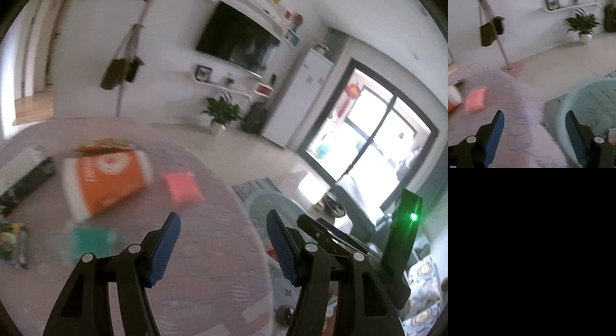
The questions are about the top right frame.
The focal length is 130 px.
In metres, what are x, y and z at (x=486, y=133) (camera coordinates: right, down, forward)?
(-0.032, 0.035, 0.085)

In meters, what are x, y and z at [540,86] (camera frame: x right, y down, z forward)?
(0.089, 0.024, 1.378)

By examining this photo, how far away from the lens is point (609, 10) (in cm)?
175.9

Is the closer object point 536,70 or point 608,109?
point 608,109

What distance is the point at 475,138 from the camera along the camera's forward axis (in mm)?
76

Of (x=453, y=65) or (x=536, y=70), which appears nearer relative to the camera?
(x=536, y=70)

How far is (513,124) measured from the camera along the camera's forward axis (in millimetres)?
211

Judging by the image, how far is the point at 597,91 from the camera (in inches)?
14.14

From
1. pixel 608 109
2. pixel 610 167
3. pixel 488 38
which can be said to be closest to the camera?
pixel 610 167

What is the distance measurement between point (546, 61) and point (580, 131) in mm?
1667

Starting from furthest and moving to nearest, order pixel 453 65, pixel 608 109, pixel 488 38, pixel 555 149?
1. pixel 453 65
2. pixel 488 38
3. pixel 608 109
4. pixel 555 149

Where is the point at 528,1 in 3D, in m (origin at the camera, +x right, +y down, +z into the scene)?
(-0.055, -1.072, 1.485)

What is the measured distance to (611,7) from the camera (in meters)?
1.745

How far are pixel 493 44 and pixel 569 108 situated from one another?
159.7 cm

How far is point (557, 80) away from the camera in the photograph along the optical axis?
1370mm

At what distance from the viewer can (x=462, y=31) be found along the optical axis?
4.779 ft

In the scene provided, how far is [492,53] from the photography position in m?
1.744

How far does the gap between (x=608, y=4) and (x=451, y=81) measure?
254.2 cm

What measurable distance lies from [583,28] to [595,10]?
0.586 metres

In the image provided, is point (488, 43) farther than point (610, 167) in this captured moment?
Yes

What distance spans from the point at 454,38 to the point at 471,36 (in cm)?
24.0

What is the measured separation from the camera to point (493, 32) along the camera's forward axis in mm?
1375

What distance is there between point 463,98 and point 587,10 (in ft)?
7.125
